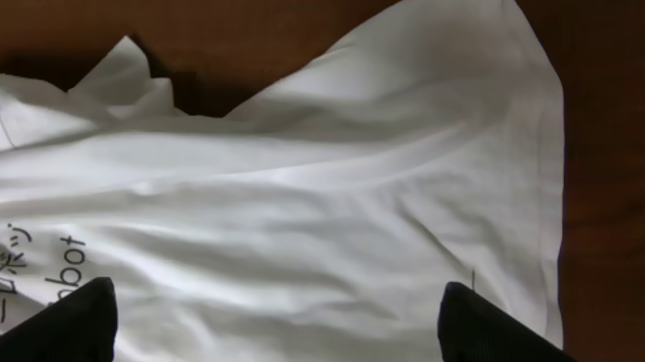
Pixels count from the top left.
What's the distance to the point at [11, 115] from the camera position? 22.0 cm from the camera.
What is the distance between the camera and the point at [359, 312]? Somewhere near 27.1 cm.
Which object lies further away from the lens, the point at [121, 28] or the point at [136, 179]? I think the point at [121, 28].
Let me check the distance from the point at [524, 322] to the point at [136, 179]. The distance is about 24.0 cm.
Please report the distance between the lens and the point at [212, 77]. Looks like 28.5 cm.
